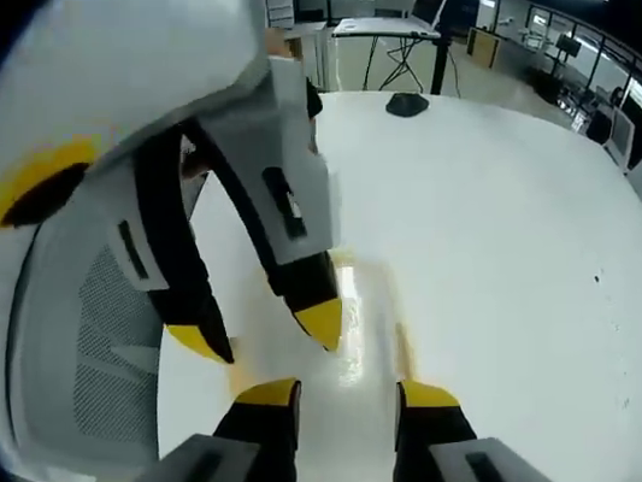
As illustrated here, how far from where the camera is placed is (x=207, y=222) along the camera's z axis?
0.316 meters

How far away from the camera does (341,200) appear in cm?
31.1

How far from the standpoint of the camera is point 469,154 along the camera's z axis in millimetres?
351

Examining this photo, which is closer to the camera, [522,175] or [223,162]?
[223,162]

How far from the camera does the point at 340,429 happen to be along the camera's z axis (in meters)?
0.172

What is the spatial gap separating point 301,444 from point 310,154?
220 mm

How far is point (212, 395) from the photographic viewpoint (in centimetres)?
19.5

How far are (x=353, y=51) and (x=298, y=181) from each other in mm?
3359

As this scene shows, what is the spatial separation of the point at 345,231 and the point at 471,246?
0.149 meters

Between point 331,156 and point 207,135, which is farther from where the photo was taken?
point 331,156

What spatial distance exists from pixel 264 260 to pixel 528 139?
603mm

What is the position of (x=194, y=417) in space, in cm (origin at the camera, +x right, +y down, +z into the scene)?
(-13.0, 16.9, 18.2)

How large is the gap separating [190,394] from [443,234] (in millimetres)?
327

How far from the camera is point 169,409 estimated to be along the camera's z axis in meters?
0.186

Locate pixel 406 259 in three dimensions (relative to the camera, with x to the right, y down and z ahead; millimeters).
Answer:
(90, 19, 256)

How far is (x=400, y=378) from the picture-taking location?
191mm

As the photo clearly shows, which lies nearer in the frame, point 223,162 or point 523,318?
point 223,162

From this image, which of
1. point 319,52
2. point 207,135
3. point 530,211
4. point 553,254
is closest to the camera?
point 207,135

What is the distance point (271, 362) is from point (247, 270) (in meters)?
0.102

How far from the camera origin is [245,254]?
281 millimetres

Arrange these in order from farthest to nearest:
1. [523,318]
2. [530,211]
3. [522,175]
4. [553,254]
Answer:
[522,175] > [530,211] > [553,254] > [523,318]

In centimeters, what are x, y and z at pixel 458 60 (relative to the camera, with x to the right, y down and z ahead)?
(186.3, -264.3, 255.8)

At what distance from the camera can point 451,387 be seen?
7.02 inches
